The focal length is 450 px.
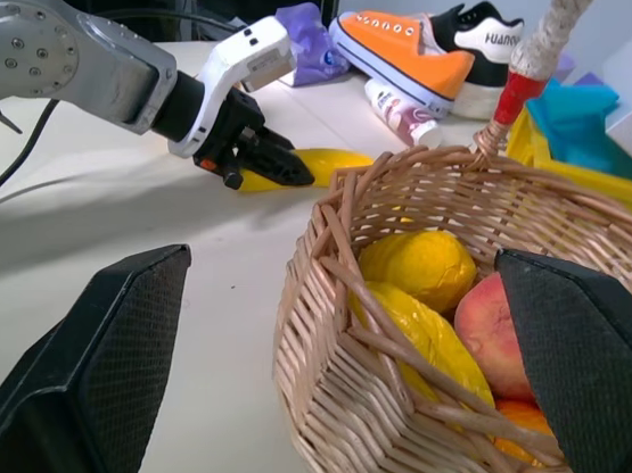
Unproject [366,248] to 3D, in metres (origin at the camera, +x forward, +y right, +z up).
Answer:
(0.271, 0.030, -0.007)

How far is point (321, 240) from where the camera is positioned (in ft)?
0.609

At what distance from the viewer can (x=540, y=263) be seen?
0.284 ft

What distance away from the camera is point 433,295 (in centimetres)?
26.2

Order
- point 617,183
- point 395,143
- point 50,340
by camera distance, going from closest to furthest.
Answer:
point 50,340 → point 617,183 → point 395,143

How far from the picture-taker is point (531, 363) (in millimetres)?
88

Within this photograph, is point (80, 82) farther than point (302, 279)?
Yes

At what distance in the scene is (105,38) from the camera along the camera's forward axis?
0.864 feet

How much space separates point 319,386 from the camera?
17.7 centimetres

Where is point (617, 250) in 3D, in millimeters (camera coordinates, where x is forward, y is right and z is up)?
(250, 166, -8)

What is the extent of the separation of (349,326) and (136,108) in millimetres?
222

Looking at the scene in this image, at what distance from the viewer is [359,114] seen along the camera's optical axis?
0.556 m

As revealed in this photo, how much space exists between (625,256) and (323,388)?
0.187 m

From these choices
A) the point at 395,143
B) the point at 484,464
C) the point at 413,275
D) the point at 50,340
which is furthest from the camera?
the point at 395,143

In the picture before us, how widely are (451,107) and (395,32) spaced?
0.125 m

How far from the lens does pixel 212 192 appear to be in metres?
0.373

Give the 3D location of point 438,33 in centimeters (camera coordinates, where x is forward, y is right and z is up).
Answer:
(58.1, 15.8, 26.2)

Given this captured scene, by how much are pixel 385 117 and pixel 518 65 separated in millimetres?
305

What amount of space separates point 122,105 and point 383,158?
0.173 m

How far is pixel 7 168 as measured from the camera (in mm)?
354

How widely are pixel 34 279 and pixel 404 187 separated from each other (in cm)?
23.5

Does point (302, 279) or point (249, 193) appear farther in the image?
point (249, 193)

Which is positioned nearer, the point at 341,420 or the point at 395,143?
the point at 341,420
